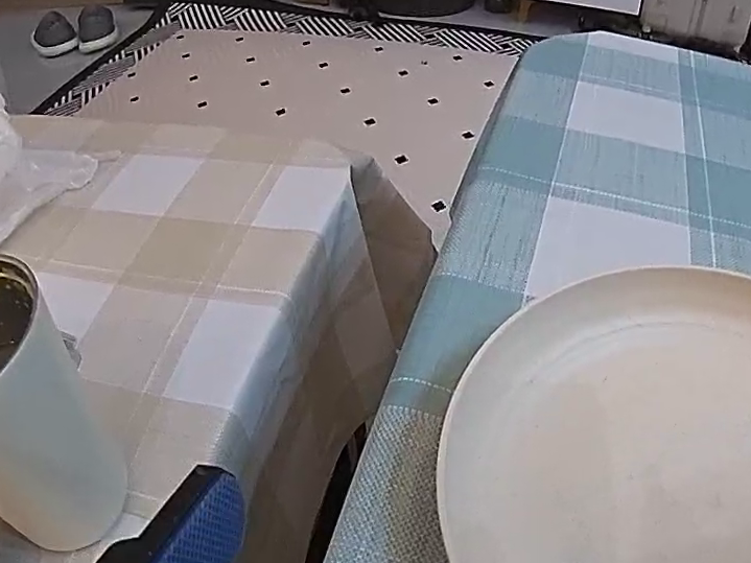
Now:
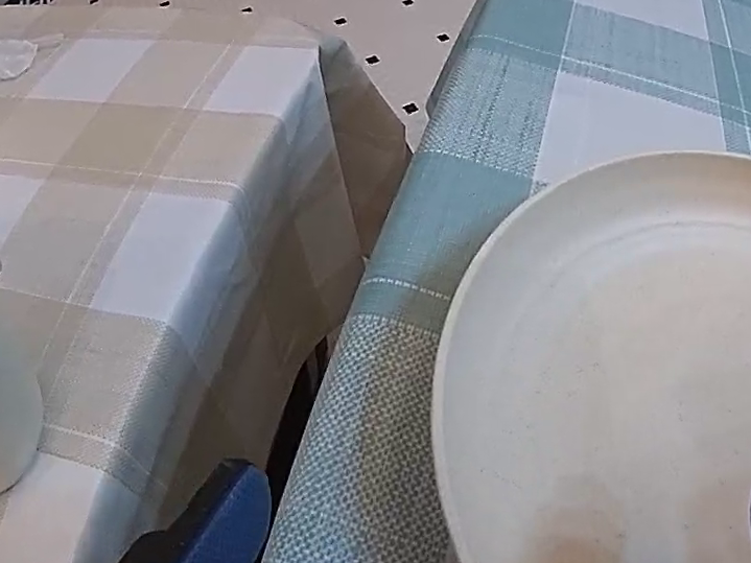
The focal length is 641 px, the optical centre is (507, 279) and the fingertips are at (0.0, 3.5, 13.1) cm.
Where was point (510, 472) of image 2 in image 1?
[496, 517]
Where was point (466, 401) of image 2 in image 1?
[462, 465]
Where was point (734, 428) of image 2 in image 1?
[683, 487]
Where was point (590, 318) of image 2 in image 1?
[564, 405]
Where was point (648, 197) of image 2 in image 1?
[615, 306]
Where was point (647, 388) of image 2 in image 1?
[610, 458]
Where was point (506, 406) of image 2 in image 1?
[493, 470]
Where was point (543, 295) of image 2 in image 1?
[526, 388]
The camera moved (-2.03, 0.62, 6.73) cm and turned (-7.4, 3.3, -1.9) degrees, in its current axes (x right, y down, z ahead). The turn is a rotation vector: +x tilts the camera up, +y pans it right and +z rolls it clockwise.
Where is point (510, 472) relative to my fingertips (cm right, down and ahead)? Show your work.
Match in image 1: (496, 517)
Lens distortion: small
With the camera's turn undone = (496, 517) rotated by (7.4, -3.3, 1.9) degrees = (454, 426)
Parallax in x = 454 - 510 = -56 px
Pixels from centre = 454 - 507 = -53 px
Depth = (focal length * move right - pixels from centre * move ahead) / parallax = (641 * (-2.03) - (-53) * 6.73) / (-56) = (-1301.23 - (-356.69)) / (-56) = -944.54 / (-56) = 16.9 cm
Right of the camera = (x - centre x) * depth / focal length = (510 - 507) * 16.9 / 641 = 0.1 cm
Down from the camera = (y - centre y) * depth / focal length = (472 - 279) * 16.9 / 641 = 5.1 cm
Offset = (right, down, depth) - fingertips = (0.1, 5.1, 16.9) - (0.0, 3.5, 13.1) = (0.1, 1.6, 3.8) cm
Between the fingers? no
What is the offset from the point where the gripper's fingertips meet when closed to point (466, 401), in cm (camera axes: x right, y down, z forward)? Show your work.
Match in image 1: (462, 465)
Lens distortion: small
With the camera's turn undone = (462, 465) rotated by (7.4, -3.3, 1.9) degrees = (422, 377)
Parallax in x = 422 - 466 = -44 px
Pixels from centre = 422 - 507 = -85 px
Depth = (focal length * move right - pixels from centre * move ahead) / parallax = (641 * (-2.03) - (-85) * 6.73) / (-44) = (-1301.23 - (-572.05)) / (-44) = -729.18 / (-44) = 16.6 cm
Right of the camera = (x - centre x) * depth / focal length = (466 - 507) * 16.6 / 641 = -1.1 cm
Down from the camera = (y - centre y) * depth / focal length = (401 - 279) * 16.6 / 641 = 3.2 cm
Offset = (right, down, depth) - fingertips = (-1.1, 3.2, 16.6) - (0.0, 3.5, 13.1) = (-1.1, -0.3, 3.5) cm
Between the fingers? no
